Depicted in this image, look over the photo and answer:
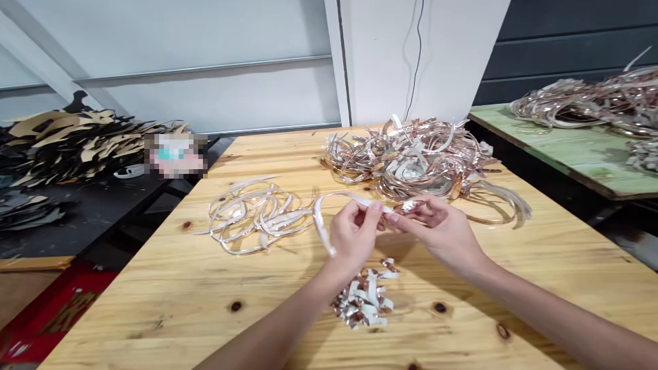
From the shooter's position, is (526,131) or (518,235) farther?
(526,131)

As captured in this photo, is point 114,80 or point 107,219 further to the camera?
point 114,80

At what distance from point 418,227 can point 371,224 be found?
0.058 metres

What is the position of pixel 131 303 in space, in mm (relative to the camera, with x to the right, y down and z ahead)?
(-282, 223, 354)

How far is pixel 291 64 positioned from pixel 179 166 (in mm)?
541

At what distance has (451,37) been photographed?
51.4cm

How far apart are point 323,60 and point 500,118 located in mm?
642

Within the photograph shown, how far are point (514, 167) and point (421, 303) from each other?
753 millimetres

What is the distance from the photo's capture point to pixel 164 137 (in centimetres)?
64.1

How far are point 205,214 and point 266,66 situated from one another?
0.644m

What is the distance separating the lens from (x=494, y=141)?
799 mm

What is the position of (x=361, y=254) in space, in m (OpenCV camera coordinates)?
(0.042, 0.113, 0.282)

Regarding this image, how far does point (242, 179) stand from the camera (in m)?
0.570

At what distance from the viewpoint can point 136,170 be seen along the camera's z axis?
60.7 centimetres

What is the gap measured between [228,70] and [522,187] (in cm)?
95.9

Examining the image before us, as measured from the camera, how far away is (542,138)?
538mm

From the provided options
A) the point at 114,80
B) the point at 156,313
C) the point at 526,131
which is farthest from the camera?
the point at 114,80

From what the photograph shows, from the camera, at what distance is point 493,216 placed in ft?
1.269

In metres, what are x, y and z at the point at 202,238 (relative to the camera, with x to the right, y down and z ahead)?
(-0.232, 0.128, 0.426)

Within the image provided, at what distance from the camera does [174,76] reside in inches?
27.73

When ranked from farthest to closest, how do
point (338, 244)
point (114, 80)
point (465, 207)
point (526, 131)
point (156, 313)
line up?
point (114, 80) > point (526, 131) > point (465, 207) > point (156, 313) > point (338, 244)

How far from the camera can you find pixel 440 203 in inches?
11.17

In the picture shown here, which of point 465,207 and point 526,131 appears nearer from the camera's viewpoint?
point 465,207
